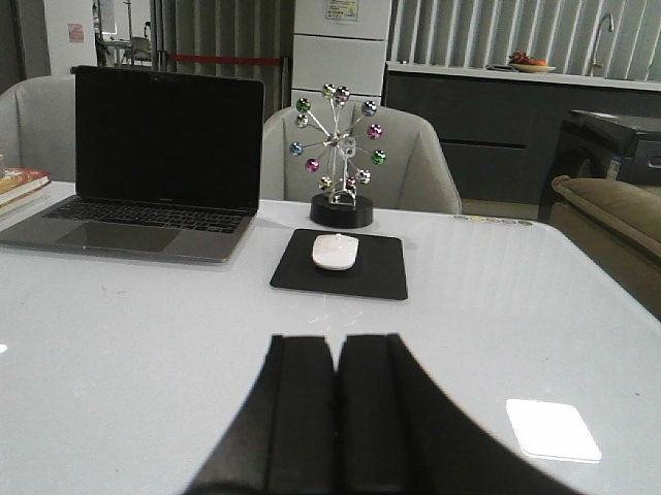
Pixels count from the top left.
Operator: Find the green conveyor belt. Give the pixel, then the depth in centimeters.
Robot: No green conveyor belt in view
Operator: Give the pixel coordinates of a mouse.
Robot: (335, 252)
Operator: What is the distance between the camera and point (84, 447) in centimeters? Number only.
Robot: 35.1
Operator: Range to point (353, 443) in centimeters? Number only.
Robot: 8.3
